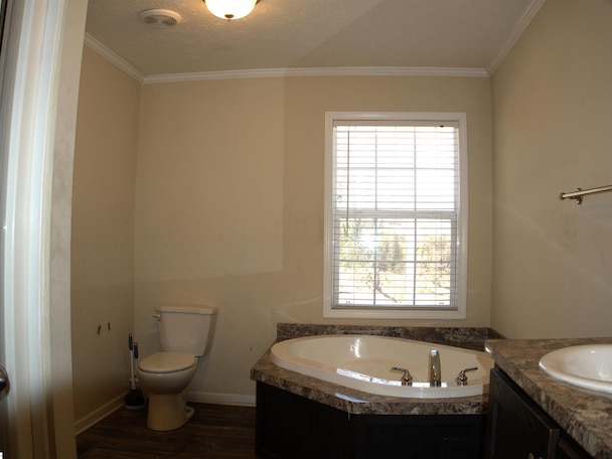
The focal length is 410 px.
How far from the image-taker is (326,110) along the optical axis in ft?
9.88

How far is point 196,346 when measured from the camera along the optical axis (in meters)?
2.94

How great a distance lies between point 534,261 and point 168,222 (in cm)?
250

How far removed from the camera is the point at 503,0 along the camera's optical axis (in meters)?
2.11

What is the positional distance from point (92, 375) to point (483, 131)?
3.17 meters

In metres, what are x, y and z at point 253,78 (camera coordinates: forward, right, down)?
(3.07, -0.40, -1.15)

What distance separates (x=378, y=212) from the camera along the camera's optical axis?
3.00 m

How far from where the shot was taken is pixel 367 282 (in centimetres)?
301

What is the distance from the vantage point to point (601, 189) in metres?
1.49

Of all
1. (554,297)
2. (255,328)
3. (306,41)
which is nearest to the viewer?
(554,297)

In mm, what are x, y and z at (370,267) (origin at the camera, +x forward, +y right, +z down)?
(3001, 480, 279)

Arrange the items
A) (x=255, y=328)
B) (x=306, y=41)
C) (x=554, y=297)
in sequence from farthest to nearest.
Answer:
1. (x=255, y=328)
2. (x=306, y=41)
3. (x=554, y=297)

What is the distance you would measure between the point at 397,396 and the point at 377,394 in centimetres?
9

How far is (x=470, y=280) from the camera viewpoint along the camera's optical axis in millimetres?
2921

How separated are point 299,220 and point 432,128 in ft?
3.92

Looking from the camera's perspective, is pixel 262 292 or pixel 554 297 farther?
pixel 262 292

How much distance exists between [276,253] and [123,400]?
5.04ft

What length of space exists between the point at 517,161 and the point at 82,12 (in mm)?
2359

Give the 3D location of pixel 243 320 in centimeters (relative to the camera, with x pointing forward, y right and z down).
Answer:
(306, -47, 69)

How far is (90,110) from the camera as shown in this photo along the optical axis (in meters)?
2.63

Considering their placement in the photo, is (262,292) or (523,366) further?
(262,292)

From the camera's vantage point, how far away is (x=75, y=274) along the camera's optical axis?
2494 millimetres

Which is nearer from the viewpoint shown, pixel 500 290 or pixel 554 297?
pixel 554 297
